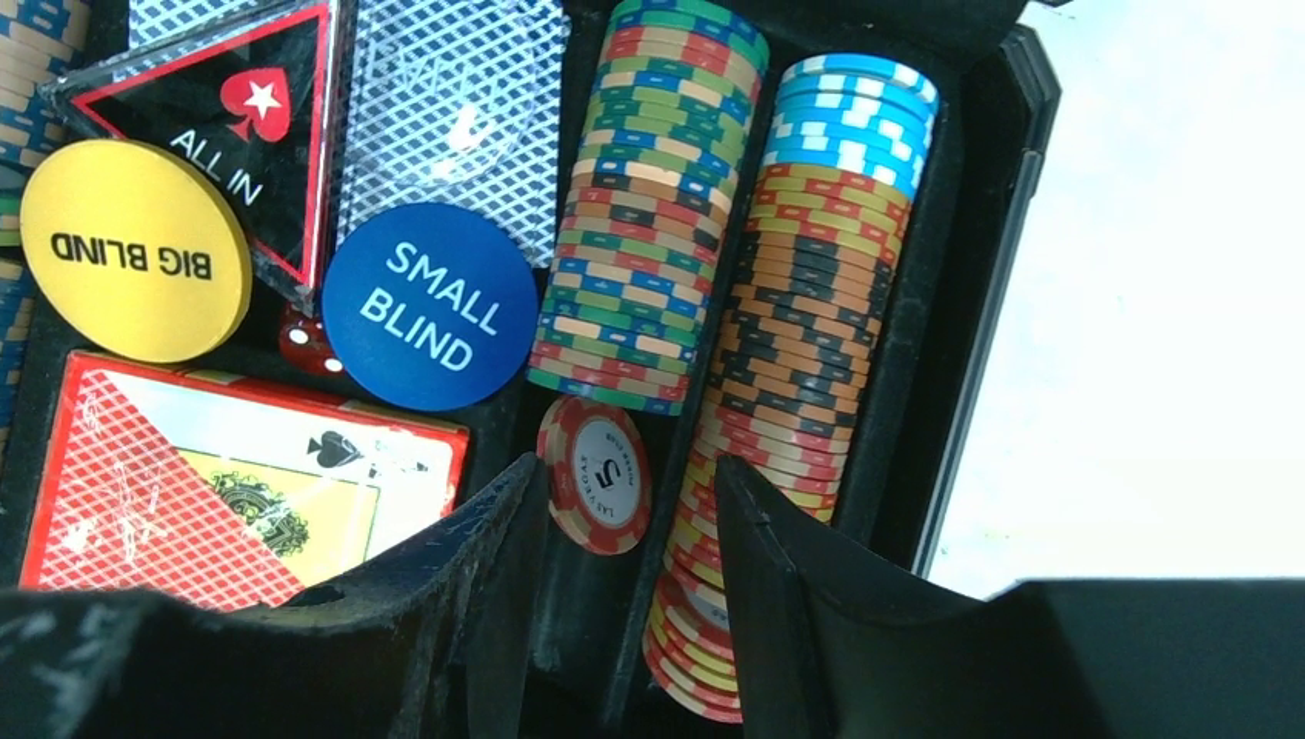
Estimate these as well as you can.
| breadth of the blue button at [428, 291] | 4.8 cm. |
| estimated depth of the yellow button at [133, 237] | 13.9 cm. |
